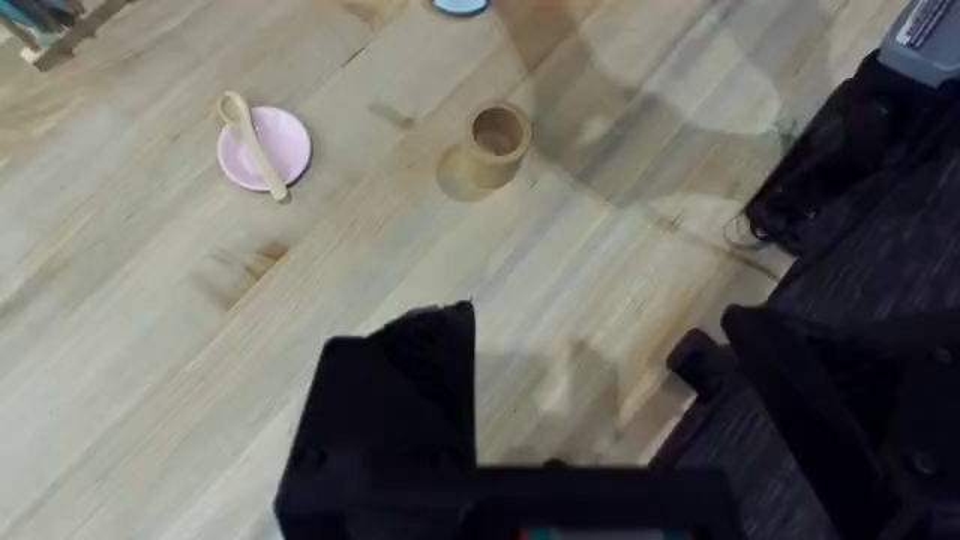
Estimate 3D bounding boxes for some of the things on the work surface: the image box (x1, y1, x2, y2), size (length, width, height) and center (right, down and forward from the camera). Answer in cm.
wooden cup: [454, 102, 532, 189]; [6.7, 5.6, 6.0]; [1.1, -10.7, 48.7] cm

